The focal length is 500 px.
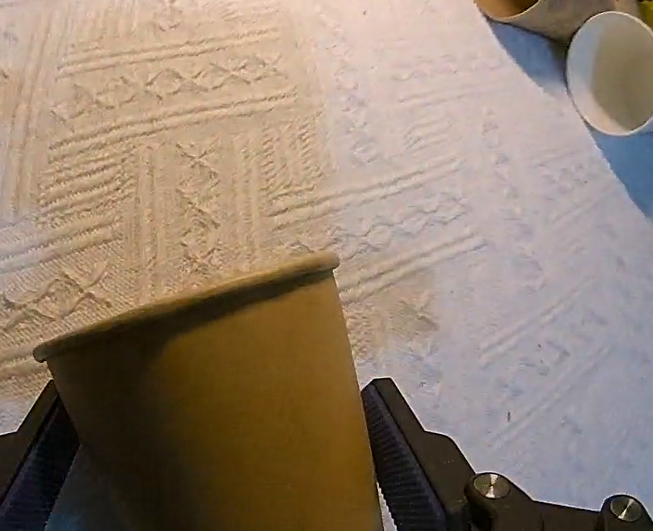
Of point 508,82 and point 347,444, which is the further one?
point 508,82

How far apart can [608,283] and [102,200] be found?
23.4cm

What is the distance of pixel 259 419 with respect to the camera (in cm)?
7.6

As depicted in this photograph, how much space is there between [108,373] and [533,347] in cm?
17.1

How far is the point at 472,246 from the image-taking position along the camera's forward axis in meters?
0.195

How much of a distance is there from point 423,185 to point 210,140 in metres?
0.085

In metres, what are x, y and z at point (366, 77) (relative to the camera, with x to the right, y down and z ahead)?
(0.019, -0.079, 0.202)

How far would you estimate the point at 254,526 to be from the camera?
0.251ft

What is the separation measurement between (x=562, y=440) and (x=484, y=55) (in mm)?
193

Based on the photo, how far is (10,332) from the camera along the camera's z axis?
11.8 centimetres

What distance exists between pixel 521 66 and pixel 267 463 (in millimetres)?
265

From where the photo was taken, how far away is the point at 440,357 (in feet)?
0.566

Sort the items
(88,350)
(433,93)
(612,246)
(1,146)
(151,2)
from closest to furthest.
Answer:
(88,350) → (1,146) → (151,2) → (433,93) → (612,246)

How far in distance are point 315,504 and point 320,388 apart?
2.1 centimetres

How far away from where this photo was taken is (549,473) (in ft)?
0.583

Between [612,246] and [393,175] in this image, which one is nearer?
[393,175]

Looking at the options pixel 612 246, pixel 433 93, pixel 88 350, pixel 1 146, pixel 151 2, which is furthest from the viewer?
pixel 612 246

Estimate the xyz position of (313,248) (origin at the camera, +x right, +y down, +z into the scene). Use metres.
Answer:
(-0.004, -0.006, 0.166)

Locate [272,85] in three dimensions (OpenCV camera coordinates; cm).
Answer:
(-1.9, -6.8, 18.1)

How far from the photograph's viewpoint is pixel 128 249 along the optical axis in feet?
0.460

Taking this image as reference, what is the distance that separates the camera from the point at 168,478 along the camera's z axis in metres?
0.075

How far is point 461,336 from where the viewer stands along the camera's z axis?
0.588ft

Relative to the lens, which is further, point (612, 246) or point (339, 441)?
point (612, 246)
